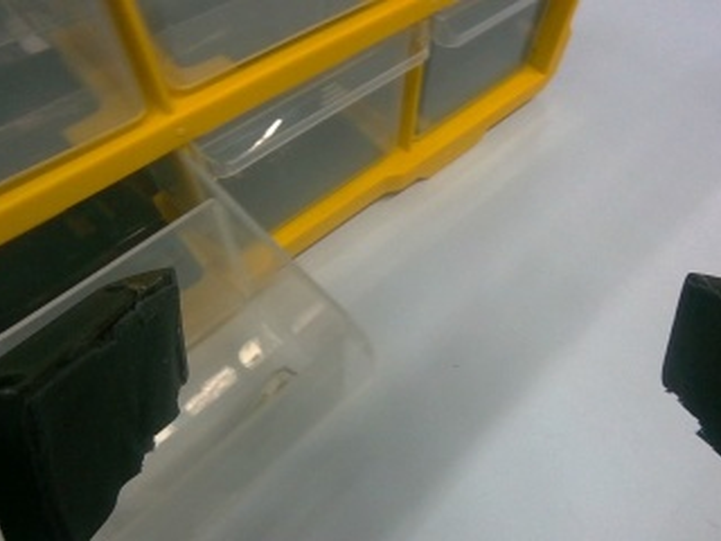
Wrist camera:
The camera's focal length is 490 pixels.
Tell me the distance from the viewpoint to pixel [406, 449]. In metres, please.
0.221 m
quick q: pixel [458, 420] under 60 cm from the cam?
Yes
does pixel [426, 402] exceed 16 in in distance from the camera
No
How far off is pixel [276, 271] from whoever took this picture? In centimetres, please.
17.0 cm
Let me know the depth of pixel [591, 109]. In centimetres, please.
33.8 cm
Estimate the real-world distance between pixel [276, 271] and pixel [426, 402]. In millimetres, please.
107 mm
